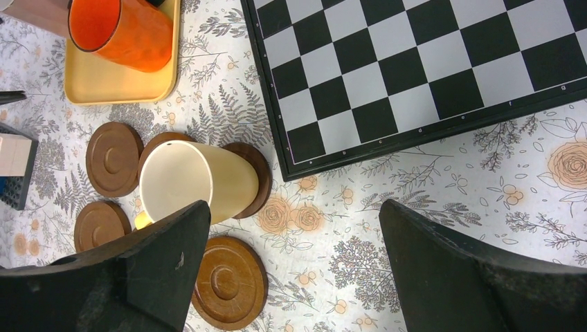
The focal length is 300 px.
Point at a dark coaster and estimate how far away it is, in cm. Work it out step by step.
Location: (115, 145)
Edge pixels: (108, 196), (118, 122)
Size in the image = √((118 − 108)² + (196 − 122)²) = 75 px
Physical size ≈ 10.8 cm
Depth = focal length × physical size / size in the image = 300 × 10.8 / 75 = 43.2 cm
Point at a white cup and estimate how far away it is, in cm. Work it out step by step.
Location: (192, 172)
Edge pixels: (140, 180), (257, 184)
Size in the image = √((257 − 140)² + (184 − 180)²) = 117 px
Physical size ≈ 11.5 cm
Depth = focal length × physical size / size in the image = 300 × 11.5 / 117 = 29.5 cm
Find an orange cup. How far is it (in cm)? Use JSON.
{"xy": [121, 30], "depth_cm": 32.4}
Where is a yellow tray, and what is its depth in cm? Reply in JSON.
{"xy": [100, 82], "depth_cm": 44.9}
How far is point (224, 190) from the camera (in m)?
0.260
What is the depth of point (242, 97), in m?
0.359
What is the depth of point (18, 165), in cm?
49.3
